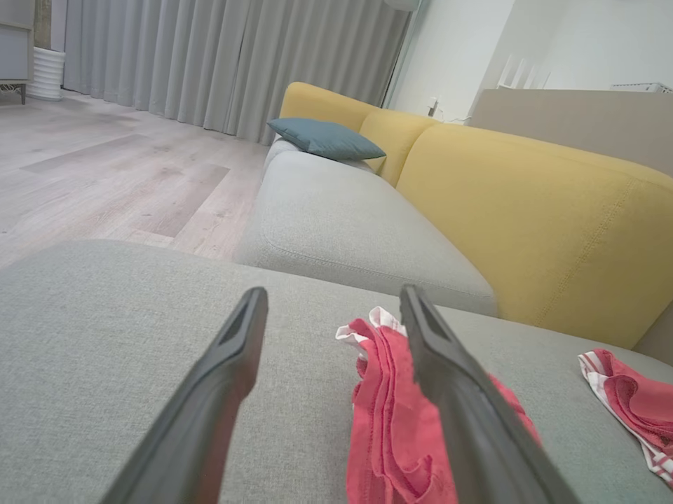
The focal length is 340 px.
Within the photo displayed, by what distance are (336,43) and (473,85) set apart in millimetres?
2031

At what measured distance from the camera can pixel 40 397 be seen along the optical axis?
0.693 ft

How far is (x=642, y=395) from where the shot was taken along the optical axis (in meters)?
0.357

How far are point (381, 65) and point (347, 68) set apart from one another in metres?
0.339

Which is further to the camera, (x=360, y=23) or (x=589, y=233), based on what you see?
(x=360, y=23)

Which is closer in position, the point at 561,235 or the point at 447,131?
the point at 561,235

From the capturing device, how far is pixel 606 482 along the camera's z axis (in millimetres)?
275

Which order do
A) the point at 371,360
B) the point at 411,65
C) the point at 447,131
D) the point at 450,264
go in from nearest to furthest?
the point at 371,360, the point at 450,264, the point at 447,131, the point at 411,65

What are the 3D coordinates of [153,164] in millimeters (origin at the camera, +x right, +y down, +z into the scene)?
(-1037, -500, 1937)

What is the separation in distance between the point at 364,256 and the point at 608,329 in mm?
546

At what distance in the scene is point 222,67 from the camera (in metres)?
3.323

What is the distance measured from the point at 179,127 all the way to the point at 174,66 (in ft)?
2.195

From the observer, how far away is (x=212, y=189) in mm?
1840

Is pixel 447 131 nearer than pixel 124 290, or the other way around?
pixel 124 290

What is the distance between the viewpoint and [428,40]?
8.841 ft

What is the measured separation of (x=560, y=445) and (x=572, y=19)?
2069 millimetres

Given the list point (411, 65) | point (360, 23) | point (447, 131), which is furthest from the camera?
point (360, 23)

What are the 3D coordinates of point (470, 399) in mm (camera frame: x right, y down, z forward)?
(26, 29, 65)

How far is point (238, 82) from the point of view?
11.139 ft

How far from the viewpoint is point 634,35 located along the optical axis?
1289 mm

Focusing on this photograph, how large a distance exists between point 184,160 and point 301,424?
227.0 centimetres

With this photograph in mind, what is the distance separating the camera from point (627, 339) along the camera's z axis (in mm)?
739

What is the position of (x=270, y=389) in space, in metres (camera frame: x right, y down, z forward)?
(-0.053, 0.110, 0.268)
